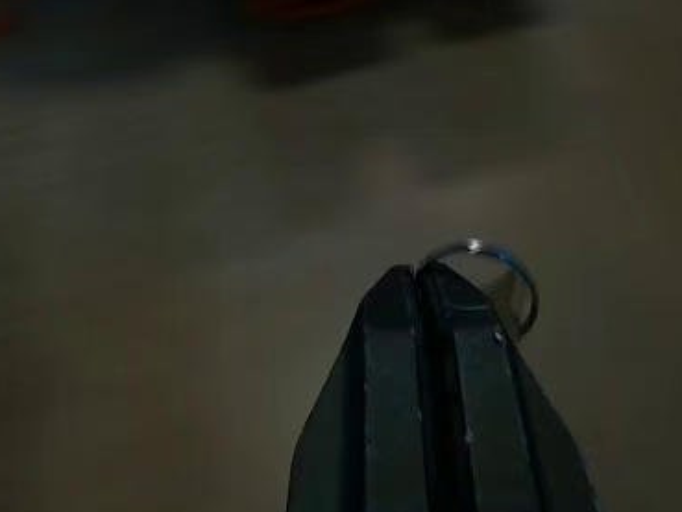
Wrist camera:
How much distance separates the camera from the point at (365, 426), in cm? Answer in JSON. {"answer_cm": 7.3}
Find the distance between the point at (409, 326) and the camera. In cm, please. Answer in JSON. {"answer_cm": 8.6}
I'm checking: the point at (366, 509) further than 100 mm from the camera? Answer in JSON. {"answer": false}
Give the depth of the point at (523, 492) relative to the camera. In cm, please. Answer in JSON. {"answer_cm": 6.6}
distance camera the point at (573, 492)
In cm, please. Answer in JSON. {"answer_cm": 6.8}
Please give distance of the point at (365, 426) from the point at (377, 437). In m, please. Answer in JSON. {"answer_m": 0.002}
